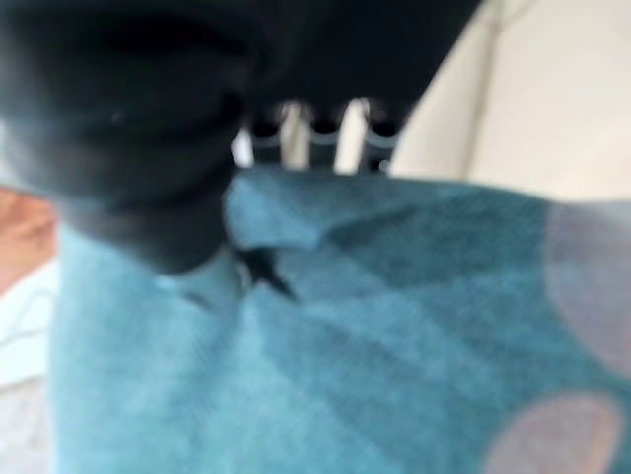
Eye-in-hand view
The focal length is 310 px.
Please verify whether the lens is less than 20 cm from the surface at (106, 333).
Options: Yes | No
Yes
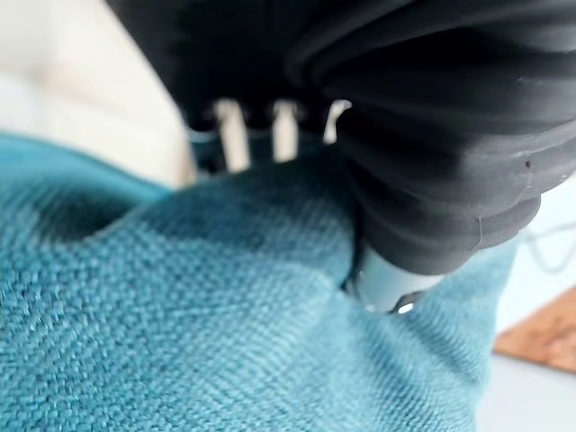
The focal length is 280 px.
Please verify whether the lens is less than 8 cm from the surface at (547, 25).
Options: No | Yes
Yes
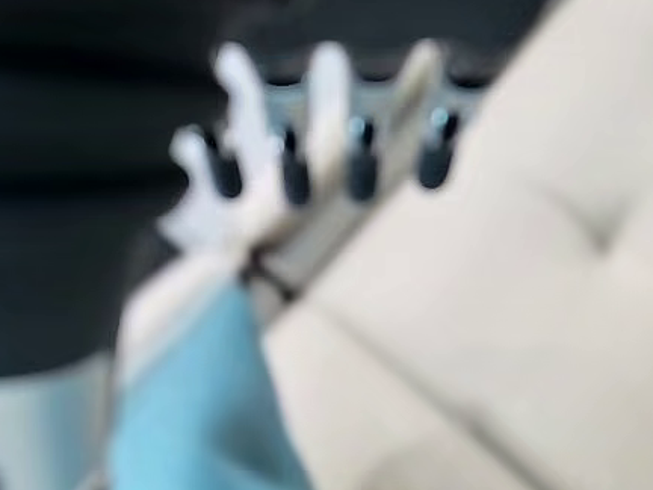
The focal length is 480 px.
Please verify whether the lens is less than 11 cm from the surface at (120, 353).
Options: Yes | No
Yes
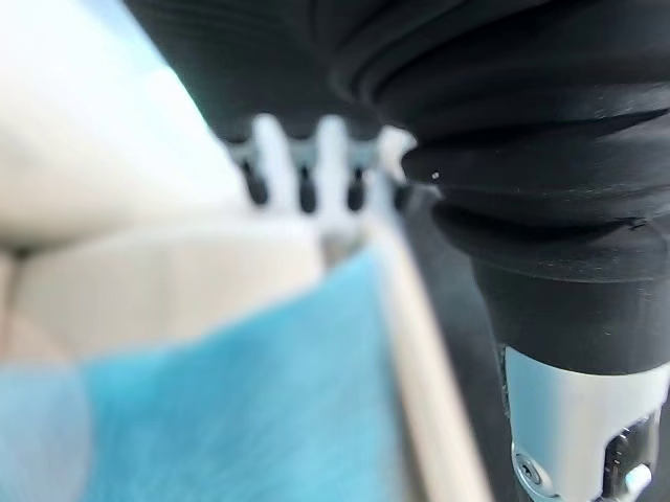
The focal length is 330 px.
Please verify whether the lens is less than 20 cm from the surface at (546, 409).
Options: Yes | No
Yes
